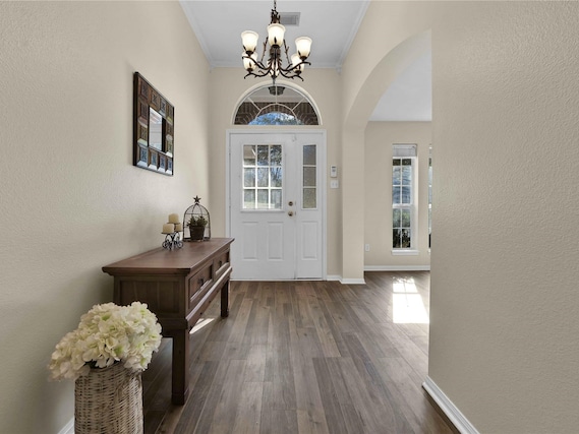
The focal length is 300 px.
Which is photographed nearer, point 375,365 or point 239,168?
point 375,365

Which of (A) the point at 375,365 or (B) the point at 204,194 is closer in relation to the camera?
(A) the point at 375,365

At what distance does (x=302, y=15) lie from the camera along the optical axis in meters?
3.29

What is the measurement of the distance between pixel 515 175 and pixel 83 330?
1743 millimetres

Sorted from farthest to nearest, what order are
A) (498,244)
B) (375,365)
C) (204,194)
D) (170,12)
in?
(204,194) > (170,12) > (375,365) > (498,244)

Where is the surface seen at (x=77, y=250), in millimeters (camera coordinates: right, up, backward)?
(-1009, -159, -1407)

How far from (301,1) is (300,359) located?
332cm

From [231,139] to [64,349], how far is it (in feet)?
12.1

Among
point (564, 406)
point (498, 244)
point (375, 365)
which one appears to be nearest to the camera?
point (564, 406)

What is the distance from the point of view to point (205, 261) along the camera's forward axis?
193 centimetres

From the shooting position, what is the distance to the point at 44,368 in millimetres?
1216

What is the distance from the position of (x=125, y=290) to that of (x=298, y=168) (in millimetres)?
3231

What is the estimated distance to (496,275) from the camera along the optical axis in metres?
1.29

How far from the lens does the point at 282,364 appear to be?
2.10 meters

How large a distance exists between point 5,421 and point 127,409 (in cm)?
39

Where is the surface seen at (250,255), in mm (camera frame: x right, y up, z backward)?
(-580, -570, -4479)

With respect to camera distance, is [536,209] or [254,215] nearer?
[536,209]

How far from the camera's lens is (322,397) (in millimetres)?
1741

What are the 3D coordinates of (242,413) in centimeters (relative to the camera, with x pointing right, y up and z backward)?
(-25, -104, -160)

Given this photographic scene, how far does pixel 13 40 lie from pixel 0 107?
277 mm

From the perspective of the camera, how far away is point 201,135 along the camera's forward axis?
3880 mm

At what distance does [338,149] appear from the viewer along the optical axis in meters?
4.46

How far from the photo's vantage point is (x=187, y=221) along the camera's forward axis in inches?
119
